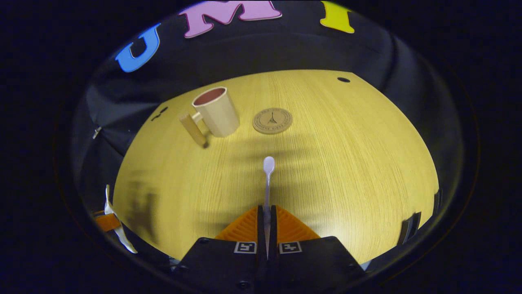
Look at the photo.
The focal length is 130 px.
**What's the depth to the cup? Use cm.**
~20.7 centimeters

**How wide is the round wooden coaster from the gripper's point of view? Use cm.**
~8.7 centimeters

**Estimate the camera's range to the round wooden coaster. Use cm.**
~28.2 centimeters

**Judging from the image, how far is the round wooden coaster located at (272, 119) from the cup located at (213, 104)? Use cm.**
~13.4 centimeters

